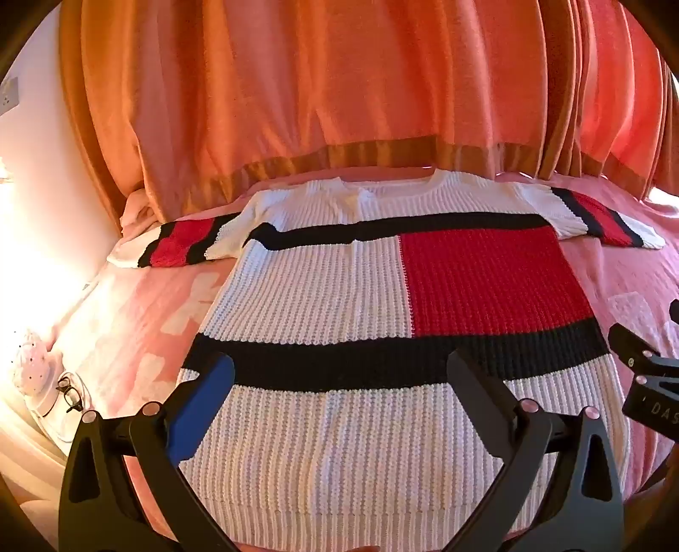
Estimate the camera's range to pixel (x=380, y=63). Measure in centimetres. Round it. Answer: It's roughly 34 centimetres from the lens.
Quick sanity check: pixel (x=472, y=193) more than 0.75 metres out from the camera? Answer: No.
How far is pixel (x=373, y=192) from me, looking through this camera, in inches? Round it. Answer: Approximately 16 inches.
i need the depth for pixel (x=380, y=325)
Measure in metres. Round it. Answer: About 0.22 metres.
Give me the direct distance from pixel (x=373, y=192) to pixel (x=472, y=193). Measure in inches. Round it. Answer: They're about 6 inches apart.
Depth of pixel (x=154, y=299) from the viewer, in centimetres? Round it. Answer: Its depth is about 31 centimetres.
